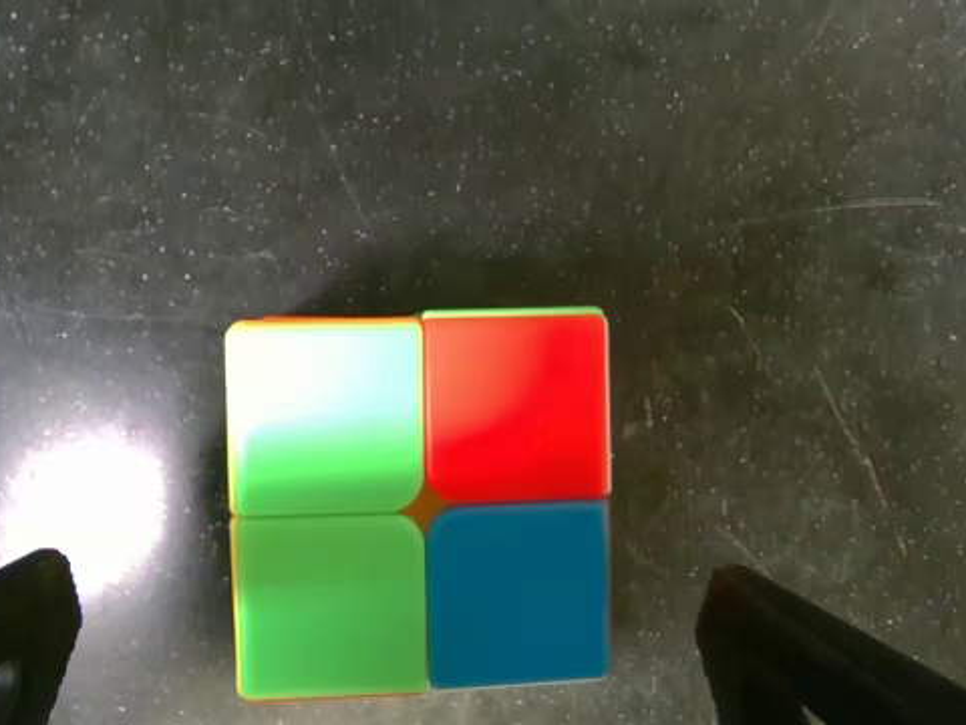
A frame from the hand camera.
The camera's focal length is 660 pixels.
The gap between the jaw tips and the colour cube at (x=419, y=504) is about 1.9 cm.
